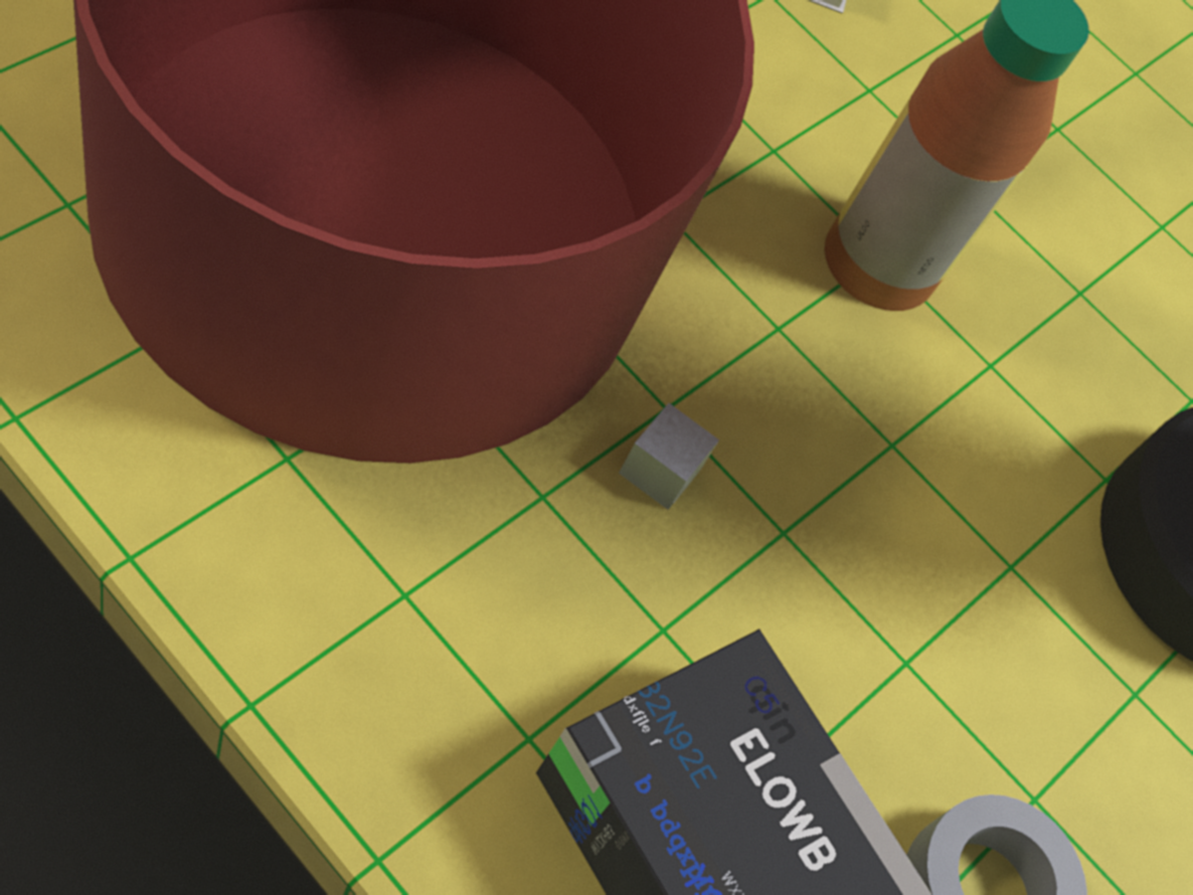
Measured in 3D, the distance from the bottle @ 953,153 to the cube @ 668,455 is 14cm.
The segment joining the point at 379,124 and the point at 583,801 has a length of 26cm.
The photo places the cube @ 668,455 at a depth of 54cm.
